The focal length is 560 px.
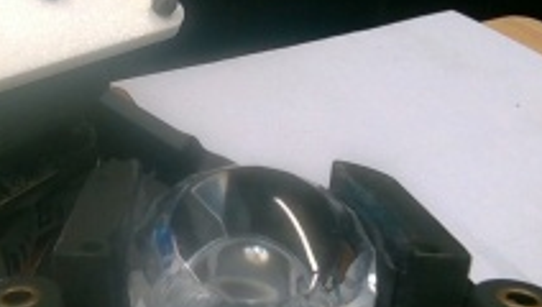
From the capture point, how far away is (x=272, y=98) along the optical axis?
0.453 meters

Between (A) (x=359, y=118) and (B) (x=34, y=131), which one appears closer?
(B) (x=34, y=131)

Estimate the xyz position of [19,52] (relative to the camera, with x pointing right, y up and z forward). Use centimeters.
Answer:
(-4.5, 1.8, 9.6)

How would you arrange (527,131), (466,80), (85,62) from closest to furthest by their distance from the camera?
(85,62), (527,131), (466,80)

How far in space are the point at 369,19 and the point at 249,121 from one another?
1.074 meters

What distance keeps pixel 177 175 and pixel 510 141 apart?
0.320 meters

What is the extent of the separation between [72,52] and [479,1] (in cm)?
152.6

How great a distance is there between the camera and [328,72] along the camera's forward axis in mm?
490

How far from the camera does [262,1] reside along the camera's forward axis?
1205 mm

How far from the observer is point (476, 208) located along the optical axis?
0.358 m

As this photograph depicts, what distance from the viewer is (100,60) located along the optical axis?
107 millimetres

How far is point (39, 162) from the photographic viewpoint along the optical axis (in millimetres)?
138

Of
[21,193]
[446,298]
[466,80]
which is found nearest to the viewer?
[446,298]

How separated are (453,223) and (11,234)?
27.4cm

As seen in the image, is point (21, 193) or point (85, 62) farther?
point (21, 193)

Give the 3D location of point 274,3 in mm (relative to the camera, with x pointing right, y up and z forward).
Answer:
(3, 318, 1226)

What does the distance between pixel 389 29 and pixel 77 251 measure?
0.530 m

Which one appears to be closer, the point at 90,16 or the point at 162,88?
the point at 90,16

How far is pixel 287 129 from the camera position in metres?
0.417

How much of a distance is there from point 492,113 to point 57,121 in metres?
0.381

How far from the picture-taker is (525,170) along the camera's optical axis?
0.393m

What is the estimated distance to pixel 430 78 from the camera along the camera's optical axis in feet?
1.608

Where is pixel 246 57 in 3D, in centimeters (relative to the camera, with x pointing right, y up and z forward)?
(-2.4, 8.6, 50.8)
